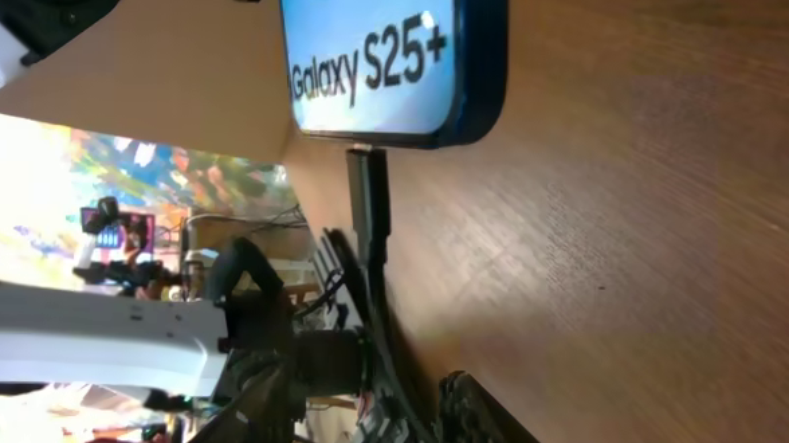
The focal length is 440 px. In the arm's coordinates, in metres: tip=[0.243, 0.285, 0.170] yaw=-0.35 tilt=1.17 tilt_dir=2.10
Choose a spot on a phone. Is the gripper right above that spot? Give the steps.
Phone: at (396, 51)
Going straight down, the gripper lands at: (758, 358)
Error right in the image ≈ 0.038 m (measured parallel to the ground, though from here the point appears left of the landing spot)
Error up in the image ≈ 0.054 m
Image right, in the arm's axes = (cos(yaw), sin(yaw)) = (cos(-0.35), sin(-0.35)) = (0.939, -0.343)
Image up, in the arm's axes = (-sin(yaw), cos(yaw)) = (0.343, 0.939)
Move = error right × image right + error up × image up = 0.038 × (0.939, -0.343) + 0.054 × (0.343, 0.939) = (0.054, 0.038) m
Goal = tip + move = (0.243, 0.285) + (0.054, 0.038) = (0.297, 0.323) m
Distance to move = √(0.054² + 0.038²) = 0.066 m
Lined up (within 0.02 m)? 0.066 ≥ 0.02, so no
